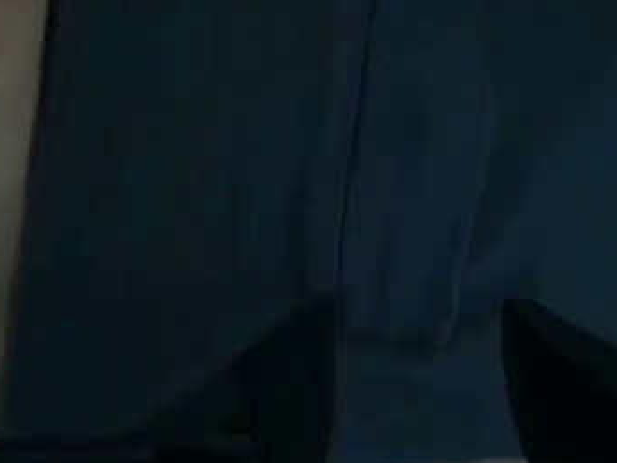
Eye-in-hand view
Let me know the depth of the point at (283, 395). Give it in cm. 6.9 cm
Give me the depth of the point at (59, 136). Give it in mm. 192 mm
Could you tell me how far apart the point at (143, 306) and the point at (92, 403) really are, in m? 0.032 m
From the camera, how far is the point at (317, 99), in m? 0.220 m
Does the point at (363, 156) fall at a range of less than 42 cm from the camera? yes
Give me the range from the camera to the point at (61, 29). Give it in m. 0.195 m
